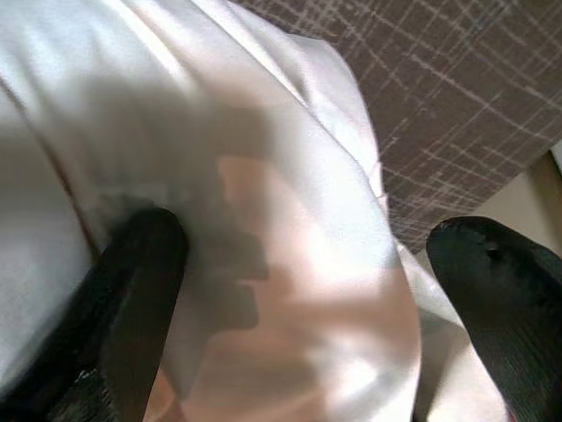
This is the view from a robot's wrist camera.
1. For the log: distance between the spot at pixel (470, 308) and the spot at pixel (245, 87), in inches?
3.0 in.
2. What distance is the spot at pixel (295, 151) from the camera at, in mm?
101 mm.
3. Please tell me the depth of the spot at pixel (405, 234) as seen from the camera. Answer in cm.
37.4 cm.
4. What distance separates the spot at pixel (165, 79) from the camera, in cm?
9.7 cm.
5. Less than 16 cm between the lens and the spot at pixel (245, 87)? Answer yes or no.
Yes.
